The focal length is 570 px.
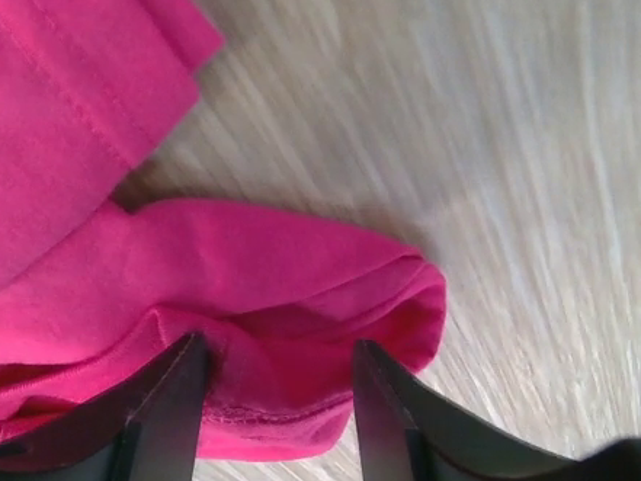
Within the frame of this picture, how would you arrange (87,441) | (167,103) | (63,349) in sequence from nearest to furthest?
(87,441) → (167,103) → (63,349)

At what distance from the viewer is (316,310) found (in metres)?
0.156

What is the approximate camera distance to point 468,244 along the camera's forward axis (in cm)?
16.6

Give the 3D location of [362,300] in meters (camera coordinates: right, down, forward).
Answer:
(0.011, 0.017, 0.158)

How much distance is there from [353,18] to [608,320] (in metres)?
0.142

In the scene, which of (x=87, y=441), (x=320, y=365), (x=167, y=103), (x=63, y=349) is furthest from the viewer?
(x=320, y=365)

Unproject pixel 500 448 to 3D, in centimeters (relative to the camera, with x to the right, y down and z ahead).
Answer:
(2.4, 2.7, 7.4)

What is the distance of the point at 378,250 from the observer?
153mm

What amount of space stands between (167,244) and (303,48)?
54 mm

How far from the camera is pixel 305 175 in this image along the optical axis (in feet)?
0.468

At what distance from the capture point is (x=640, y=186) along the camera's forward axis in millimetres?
162

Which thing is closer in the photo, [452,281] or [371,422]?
[371,422]

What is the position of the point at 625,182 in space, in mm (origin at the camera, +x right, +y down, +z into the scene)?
(83, -16, 160)

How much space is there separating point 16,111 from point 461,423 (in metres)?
0.093

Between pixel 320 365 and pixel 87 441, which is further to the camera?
pixel 320 365

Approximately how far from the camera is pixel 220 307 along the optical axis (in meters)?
0.144

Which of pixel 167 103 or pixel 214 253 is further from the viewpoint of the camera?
pixel 214 253

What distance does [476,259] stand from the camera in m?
0.171

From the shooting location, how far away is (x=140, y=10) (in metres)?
0.102

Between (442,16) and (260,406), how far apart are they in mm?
104

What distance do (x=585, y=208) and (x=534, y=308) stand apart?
41mm

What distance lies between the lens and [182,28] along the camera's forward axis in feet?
0.358

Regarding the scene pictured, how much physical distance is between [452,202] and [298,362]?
6.0 cm
